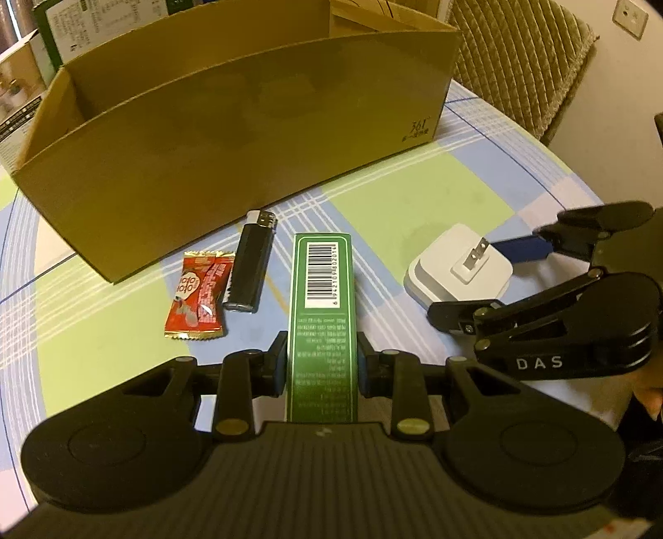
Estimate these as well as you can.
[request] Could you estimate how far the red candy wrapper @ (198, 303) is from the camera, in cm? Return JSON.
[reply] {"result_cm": 18.6}
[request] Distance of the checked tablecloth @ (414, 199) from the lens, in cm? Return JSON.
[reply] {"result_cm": 25.4}
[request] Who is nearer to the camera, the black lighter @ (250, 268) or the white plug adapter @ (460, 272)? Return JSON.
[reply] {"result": "white plug adapter"}
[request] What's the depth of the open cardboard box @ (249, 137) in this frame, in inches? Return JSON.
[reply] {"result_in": 7.0}
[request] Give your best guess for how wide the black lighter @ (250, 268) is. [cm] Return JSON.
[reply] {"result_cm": 2.4}
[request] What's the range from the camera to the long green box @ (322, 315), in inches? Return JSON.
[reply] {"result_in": 5.3}
